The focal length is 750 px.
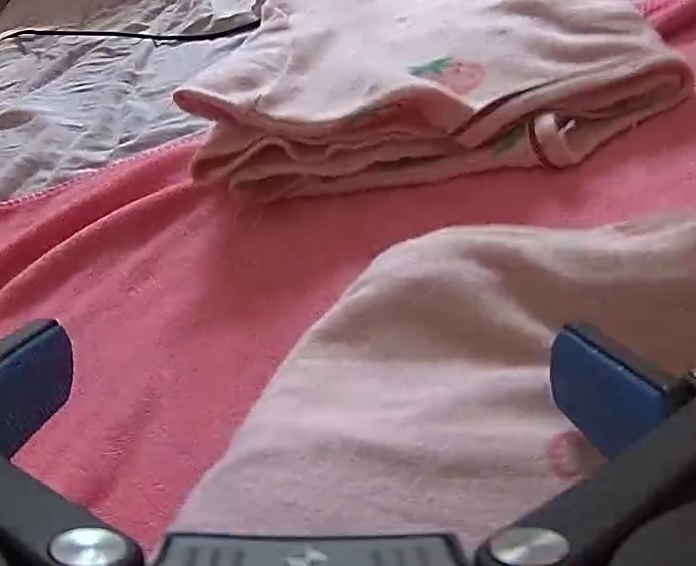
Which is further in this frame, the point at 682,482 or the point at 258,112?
the point at 258,112

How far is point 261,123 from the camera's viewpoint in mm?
288

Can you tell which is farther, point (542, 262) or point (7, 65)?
point (7, 65)

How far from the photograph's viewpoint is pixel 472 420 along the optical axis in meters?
0.15

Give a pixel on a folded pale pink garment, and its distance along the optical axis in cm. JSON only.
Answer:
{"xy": [661, 304], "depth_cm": 16.4}

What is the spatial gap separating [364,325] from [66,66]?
1.315ft

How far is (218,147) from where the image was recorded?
0.30 meters

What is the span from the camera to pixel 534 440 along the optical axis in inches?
5.85

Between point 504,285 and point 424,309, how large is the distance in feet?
0.07

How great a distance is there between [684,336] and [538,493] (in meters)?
0.05

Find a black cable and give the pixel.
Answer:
(109,34)

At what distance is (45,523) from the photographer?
2.71 inches

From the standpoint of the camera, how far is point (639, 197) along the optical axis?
25.0 cm

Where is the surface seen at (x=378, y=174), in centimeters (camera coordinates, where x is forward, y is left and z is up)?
(29.3, -1.2, 4.2)

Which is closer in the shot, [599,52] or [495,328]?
[495,328]

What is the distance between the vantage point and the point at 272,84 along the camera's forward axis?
0.30 metres

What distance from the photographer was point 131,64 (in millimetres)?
459

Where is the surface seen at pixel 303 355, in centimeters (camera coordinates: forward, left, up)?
(17.5, 1.0, -1.7)

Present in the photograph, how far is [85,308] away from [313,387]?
0.15m
